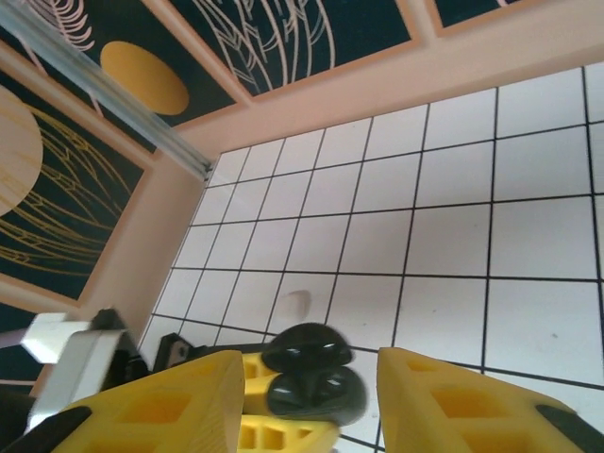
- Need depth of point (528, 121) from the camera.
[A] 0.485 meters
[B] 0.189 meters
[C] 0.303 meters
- A
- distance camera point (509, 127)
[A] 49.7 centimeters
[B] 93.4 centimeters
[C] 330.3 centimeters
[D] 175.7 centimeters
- A
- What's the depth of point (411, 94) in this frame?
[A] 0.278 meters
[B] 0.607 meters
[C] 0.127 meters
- B
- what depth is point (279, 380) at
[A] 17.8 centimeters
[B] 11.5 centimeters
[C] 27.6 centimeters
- A
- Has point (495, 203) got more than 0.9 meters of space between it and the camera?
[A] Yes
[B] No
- B
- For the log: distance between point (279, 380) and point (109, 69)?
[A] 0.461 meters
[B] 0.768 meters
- B
